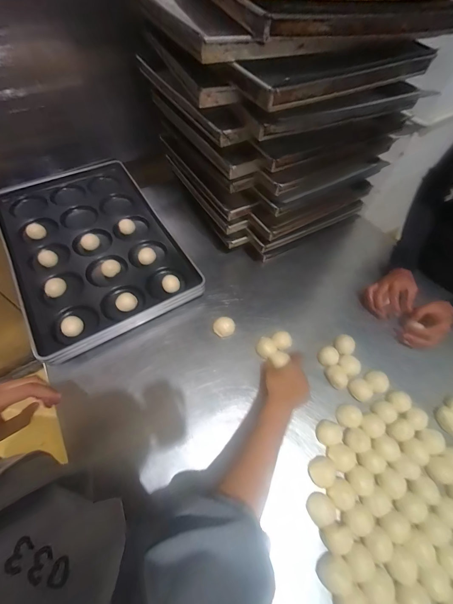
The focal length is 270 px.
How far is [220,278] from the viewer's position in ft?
2.45

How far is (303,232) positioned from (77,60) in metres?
0.71

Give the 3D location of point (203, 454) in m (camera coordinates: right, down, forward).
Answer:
(-0.043, 0.292, 0.509)

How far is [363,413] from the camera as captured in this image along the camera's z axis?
55.7 cm

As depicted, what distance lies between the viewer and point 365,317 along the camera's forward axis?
69.3 centimetres

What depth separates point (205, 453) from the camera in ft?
1.67

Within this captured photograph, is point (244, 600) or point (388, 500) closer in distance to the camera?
point (244, 600)

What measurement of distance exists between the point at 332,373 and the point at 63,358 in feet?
1.88

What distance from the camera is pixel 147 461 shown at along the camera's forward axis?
1.634ft

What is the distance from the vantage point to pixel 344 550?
17.05 inches

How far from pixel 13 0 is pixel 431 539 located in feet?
4.25

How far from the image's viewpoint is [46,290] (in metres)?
0.63

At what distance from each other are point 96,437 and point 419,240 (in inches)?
36.77

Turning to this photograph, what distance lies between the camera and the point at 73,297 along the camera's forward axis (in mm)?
647

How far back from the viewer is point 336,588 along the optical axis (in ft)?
1.34

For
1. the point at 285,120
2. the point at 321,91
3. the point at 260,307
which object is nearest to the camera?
the point at 321,91

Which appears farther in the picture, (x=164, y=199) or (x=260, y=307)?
(x=164, y=199)

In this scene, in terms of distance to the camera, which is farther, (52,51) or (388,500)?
(52,51)

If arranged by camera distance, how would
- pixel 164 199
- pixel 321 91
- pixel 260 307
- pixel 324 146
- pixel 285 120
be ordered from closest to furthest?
pixel 321 91 → pixel 285 120 → pixel 324 146 → pixel 260 307 → pixel 164 199

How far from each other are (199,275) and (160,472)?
1.401 ft

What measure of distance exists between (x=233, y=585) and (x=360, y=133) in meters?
0.72

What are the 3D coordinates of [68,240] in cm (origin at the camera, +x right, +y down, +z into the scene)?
(-43.4, -17.0, 73.2)

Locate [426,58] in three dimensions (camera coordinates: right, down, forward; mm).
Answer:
(331, -404, 442)
